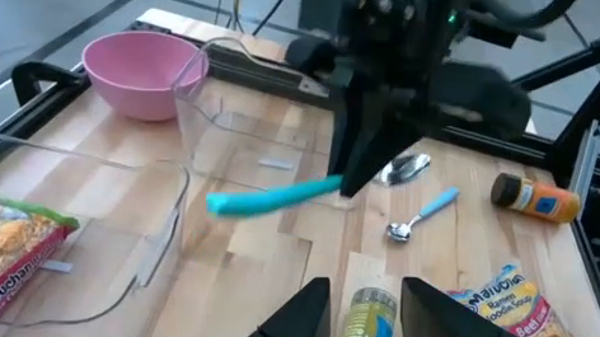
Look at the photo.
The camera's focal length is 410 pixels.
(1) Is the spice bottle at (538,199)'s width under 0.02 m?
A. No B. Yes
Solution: A.
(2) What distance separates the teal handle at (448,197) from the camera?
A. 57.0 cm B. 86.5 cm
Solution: A.
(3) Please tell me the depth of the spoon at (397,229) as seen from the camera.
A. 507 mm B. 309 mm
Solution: A.
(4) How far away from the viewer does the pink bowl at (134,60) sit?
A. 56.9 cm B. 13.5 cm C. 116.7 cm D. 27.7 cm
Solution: A.
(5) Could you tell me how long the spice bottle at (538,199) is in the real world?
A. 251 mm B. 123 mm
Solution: B.
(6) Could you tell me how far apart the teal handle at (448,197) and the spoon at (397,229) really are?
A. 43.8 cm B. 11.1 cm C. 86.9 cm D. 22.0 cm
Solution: B.
